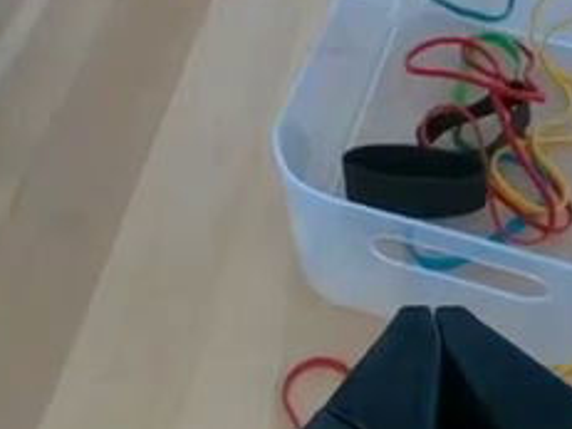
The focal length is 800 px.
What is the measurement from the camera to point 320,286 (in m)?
0.320

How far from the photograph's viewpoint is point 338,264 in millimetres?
298

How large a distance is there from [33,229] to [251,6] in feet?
0.534

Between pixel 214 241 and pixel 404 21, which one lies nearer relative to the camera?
pixel 214 241

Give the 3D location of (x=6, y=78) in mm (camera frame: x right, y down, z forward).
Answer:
(-132, -65, 388)

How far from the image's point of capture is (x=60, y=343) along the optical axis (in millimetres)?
310

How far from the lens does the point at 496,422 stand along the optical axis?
0.073 m

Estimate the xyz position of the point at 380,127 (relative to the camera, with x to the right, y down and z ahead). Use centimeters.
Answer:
(4.4, -4.0, 36.9)

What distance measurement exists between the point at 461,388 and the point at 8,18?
0.381m

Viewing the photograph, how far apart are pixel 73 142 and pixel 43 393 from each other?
0.118 metres

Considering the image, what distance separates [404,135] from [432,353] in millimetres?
286

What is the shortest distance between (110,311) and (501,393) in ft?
0.843

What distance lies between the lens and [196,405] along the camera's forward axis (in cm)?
29.6

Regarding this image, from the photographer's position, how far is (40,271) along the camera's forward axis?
12.90 inches

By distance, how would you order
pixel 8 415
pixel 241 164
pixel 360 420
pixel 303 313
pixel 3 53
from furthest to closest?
pixel 3 53
pixel 241 164
pixel 303 313
pixel 8 415
pixel 360 420

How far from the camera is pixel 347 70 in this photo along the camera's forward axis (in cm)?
38.9

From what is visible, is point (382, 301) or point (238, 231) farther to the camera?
point (238, 231)

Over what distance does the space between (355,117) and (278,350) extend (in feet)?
0.401

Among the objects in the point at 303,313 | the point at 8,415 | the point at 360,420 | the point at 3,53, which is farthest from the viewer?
the point at 3,53

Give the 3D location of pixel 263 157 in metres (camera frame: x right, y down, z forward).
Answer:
(-0.009, -0.026, 0.360)

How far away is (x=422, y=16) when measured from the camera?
41.2 cm

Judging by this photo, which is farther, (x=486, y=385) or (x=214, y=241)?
(x=214, y=241)

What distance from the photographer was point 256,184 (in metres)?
0.352
